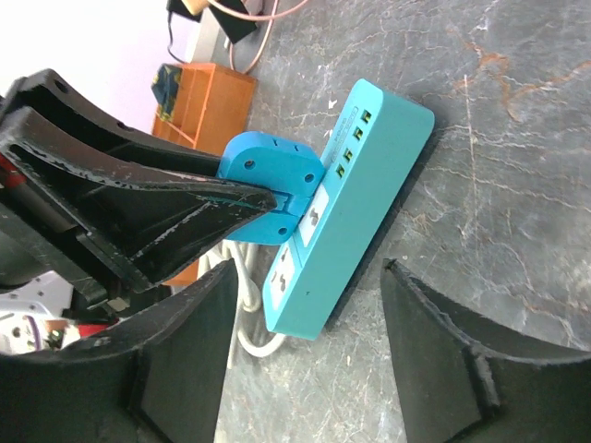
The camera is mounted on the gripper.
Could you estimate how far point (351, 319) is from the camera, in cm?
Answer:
Maybe 24.2cm.
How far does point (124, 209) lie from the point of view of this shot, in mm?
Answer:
Estimated at 193mm.
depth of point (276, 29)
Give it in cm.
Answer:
41.9cm from the camera.
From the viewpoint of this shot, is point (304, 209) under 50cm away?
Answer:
yep
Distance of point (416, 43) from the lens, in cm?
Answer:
Looks like 23.0cm.
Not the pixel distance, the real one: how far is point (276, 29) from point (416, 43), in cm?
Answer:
Close to 23.1cm.
